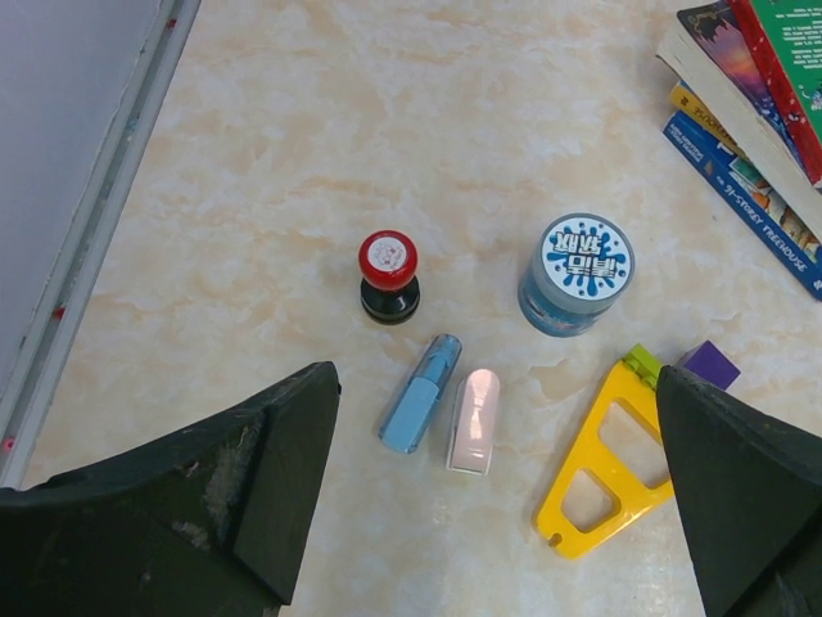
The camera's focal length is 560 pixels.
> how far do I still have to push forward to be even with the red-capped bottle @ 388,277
About 0.145 m along the axis.
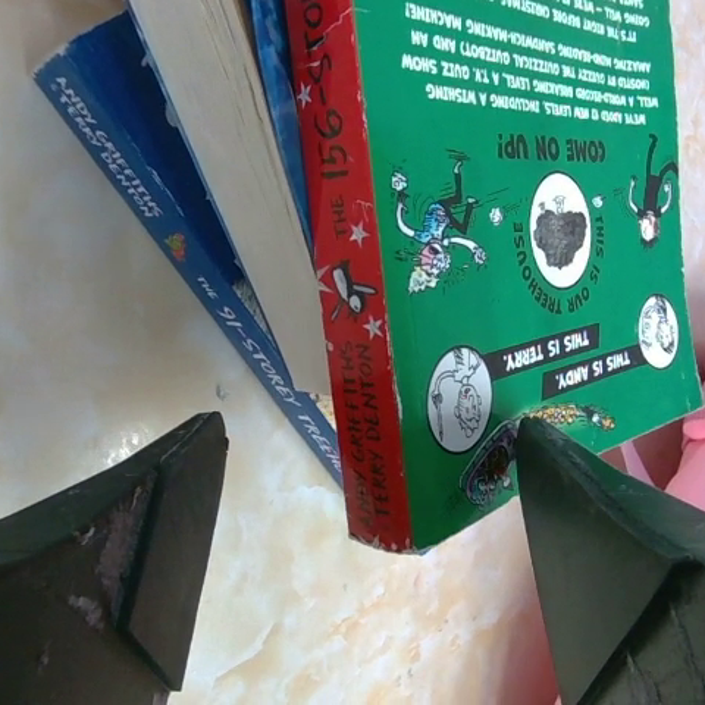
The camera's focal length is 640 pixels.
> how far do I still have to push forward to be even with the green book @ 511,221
About 0.035 m along the axis.
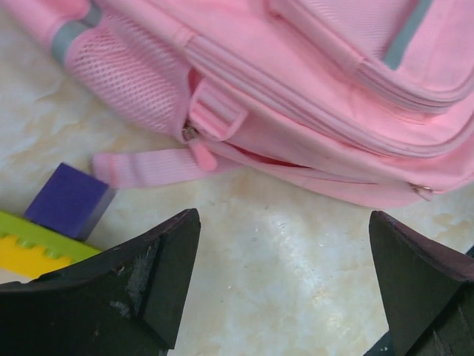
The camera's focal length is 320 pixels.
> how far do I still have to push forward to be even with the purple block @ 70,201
About 0.034 m along the axis.
